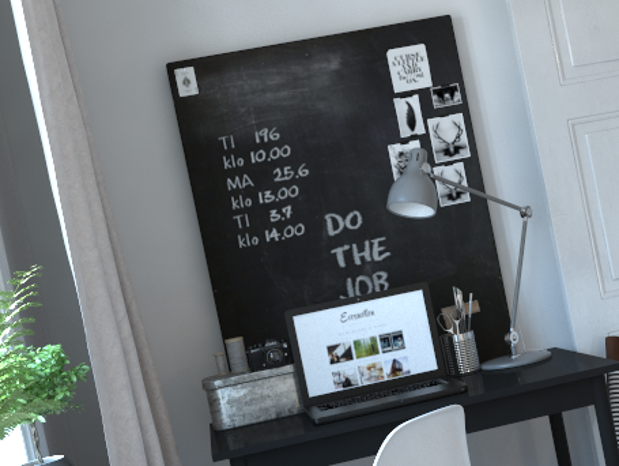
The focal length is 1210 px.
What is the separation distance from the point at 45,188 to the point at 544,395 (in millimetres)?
1726

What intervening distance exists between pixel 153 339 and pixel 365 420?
99 cm

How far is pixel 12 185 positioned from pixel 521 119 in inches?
66.0

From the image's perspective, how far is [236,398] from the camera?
142 inches

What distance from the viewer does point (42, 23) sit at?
3.17 metres

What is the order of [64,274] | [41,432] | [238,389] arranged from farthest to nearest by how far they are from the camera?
1. [64,274]
2. [238,389]
3. [41,432]

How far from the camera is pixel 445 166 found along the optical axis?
400cm

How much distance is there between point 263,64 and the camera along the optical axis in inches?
156

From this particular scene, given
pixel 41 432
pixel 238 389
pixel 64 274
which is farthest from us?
pixel 64 274

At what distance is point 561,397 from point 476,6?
1444 mm

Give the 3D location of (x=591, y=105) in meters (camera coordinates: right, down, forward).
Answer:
(0.93, -0.42, 3.97)

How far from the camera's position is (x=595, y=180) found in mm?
3954

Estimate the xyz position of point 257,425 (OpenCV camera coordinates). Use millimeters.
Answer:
(-152, 568, 3556)

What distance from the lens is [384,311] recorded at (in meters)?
3.64

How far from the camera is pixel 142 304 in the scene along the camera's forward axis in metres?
3.96

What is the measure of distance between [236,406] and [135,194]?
811 millimetres

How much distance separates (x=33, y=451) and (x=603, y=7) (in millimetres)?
2313

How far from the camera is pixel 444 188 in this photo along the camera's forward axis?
13.1 feet

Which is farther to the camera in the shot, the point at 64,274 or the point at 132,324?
the point at 64,274

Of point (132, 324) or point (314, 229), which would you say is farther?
point (314, 229)

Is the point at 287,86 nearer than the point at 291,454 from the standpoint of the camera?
No

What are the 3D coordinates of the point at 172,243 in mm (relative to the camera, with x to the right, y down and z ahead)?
(-444, 35, 3973)

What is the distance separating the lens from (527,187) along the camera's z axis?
4.09 m
